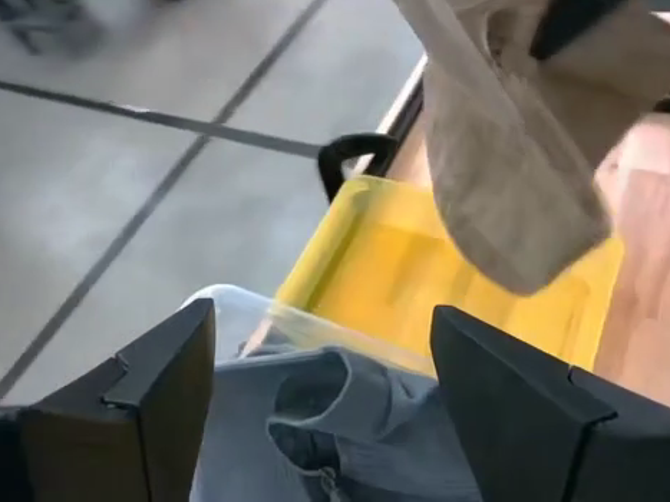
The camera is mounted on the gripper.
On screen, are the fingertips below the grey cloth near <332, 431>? Nope
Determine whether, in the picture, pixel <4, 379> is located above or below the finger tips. Below
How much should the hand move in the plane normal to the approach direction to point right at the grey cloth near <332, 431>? Right: 0.009 metres; down: 0.133 metres
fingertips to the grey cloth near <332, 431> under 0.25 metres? Yep
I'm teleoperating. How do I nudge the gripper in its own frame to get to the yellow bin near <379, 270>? Right: 0.075 metres; down: 0.137 metres; forward: 0.366 metres
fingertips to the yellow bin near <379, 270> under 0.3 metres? Nope
